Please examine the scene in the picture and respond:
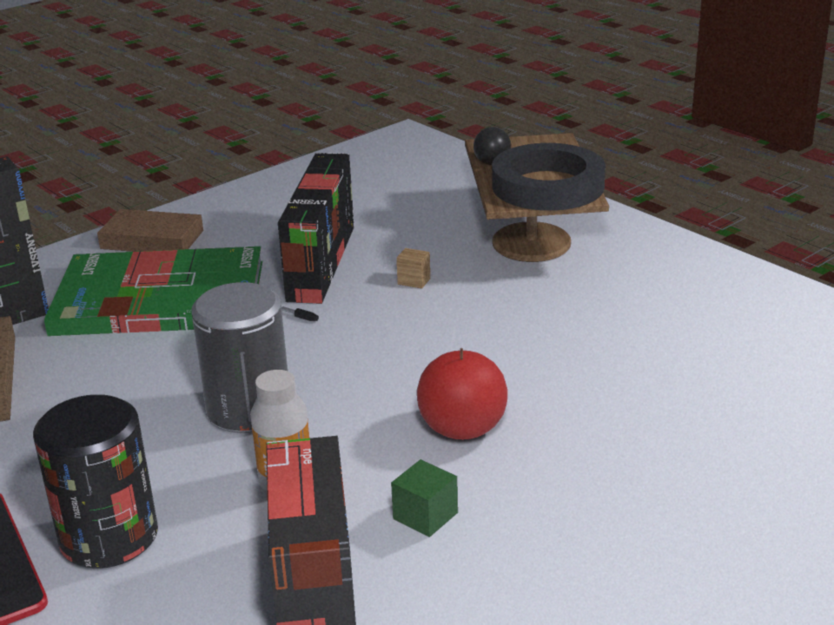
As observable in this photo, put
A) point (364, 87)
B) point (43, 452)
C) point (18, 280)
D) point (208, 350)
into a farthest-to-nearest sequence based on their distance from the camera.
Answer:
point (364, 87) → point (18, 280) → point (208, 350) → point (43, 452)

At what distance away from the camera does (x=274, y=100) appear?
14.400 feet

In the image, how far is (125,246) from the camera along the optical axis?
1.348m

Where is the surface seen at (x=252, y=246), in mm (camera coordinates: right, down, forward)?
(-175, -70, 1309)

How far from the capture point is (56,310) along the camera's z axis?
3.956ft

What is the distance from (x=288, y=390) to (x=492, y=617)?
0.230 meters

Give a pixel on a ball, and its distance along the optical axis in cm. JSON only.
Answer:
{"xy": [491, 144], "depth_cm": 127.8}

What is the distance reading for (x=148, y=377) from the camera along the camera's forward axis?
113.1 cm

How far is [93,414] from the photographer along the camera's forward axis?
2.915 feet

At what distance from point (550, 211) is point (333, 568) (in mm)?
521

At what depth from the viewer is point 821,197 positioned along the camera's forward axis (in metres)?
3.555

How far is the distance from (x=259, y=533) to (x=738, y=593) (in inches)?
13.94

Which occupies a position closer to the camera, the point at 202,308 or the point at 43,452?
the point at 43,452

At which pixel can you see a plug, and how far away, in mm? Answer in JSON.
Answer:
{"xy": [302, 313], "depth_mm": 1207}

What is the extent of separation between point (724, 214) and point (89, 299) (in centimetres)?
256.4

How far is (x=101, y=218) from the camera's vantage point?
3.595 metres

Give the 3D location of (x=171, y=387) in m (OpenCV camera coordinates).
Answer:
(-0.222, 0.068, 1.115)

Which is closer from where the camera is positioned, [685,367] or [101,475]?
[101,475]

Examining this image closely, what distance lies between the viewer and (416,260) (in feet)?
4.077
